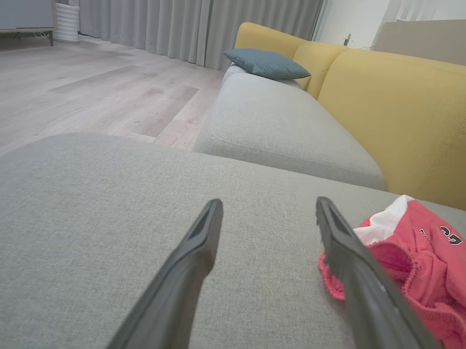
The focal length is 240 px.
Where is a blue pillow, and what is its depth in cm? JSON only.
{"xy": [269, 64], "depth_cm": 155.5}
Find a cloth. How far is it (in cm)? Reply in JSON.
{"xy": [454, 282], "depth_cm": 21.4}
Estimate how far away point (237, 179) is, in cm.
37.5
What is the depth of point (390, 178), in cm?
74.0
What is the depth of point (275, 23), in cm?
320.1
